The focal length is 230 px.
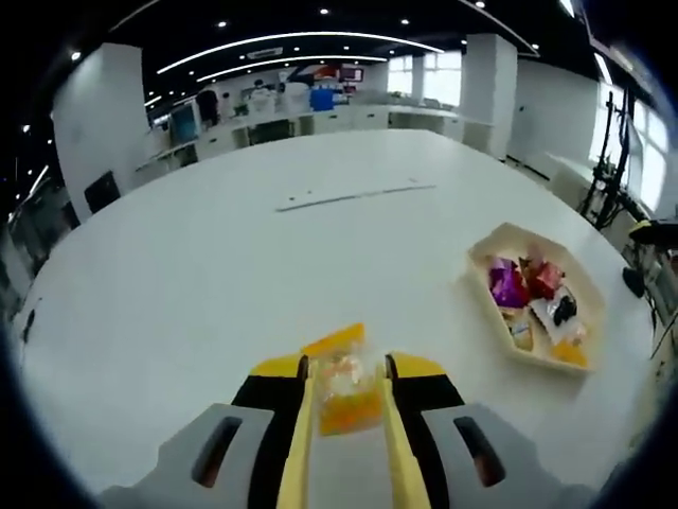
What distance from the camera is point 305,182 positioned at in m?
0.416

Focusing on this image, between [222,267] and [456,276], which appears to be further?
[222,267]

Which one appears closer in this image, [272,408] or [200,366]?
[272,408]

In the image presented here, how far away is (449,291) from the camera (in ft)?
0.691

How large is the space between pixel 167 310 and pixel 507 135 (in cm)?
482.6

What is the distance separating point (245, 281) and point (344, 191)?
0.764 feet

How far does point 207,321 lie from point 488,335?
27.2 centimetres

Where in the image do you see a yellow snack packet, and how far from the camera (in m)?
[344, 384], 0.132 m

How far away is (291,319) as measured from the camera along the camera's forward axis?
0.193 m

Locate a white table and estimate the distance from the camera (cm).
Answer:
[191,276], 23.5 cm

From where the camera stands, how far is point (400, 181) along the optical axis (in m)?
0.410

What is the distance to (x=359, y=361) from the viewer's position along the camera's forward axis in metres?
0.146

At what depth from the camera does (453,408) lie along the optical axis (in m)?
0.056

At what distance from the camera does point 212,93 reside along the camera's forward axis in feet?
8.681

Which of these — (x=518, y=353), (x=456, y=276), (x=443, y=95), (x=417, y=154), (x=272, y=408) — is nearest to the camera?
(x=272, y=408)

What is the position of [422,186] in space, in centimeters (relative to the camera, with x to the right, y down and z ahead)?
(14.5, -13.9, 39.8)

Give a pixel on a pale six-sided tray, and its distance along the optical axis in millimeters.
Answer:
(489, 257), 225 millimeters

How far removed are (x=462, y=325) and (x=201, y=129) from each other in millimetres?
2320

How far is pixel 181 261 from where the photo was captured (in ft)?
0.842

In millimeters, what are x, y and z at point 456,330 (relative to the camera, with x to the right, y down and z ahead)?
(98, 64, 176)
